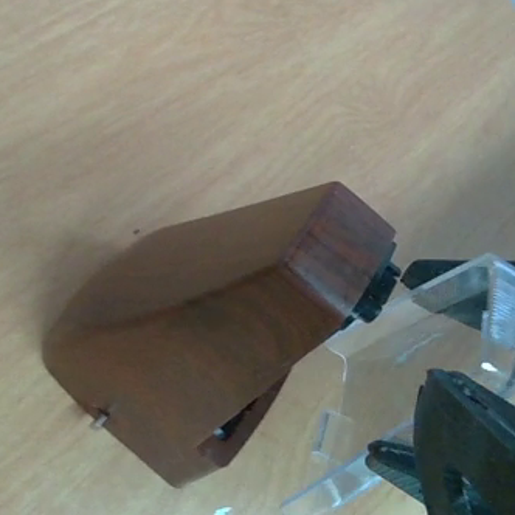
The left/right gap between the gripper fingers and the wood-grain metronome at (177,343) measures 0.1 in left.
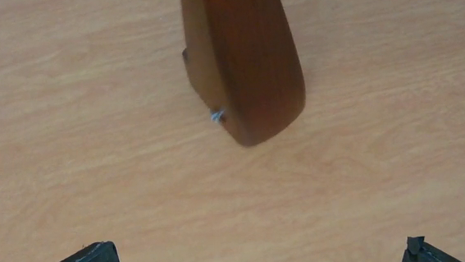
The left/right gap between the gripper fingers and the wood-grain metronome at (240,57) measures 0.5 in left.
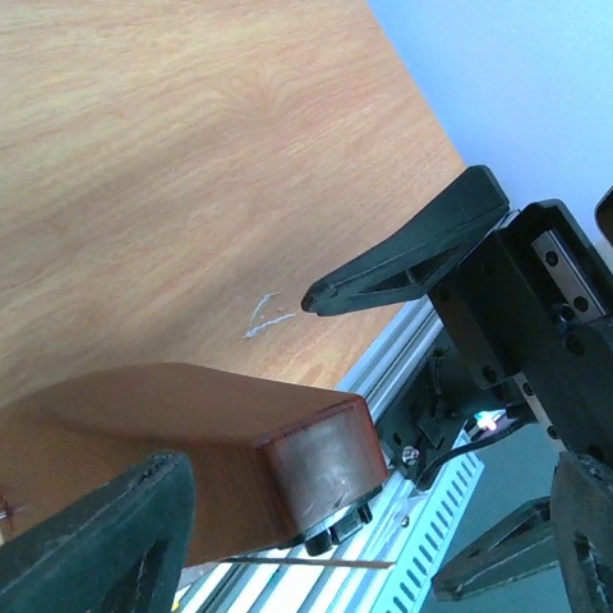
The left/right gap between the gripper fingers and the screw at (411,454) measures 1.2 in right.
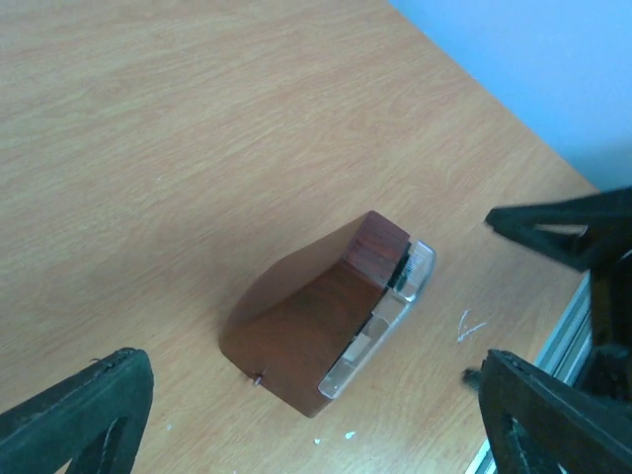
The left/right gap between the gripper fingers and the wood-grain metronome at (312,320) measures 0.1 in left.
